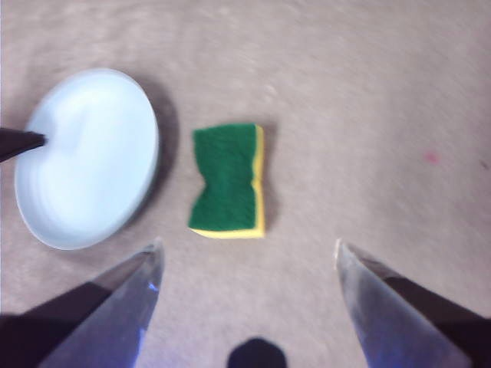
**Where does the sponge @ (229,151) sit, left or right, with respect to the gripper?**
Left.

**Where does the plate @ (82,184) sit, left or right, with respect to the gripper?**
Left.

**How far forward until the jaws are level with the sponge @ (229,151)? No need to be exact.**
Roughly 19 cm.

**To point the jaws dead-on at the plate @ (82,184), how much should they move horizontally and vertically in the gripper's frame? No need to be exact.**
19 cm left / 7 cm down.

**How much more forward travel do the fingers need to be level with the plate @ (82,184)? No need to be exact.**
Roughly 26 cm.

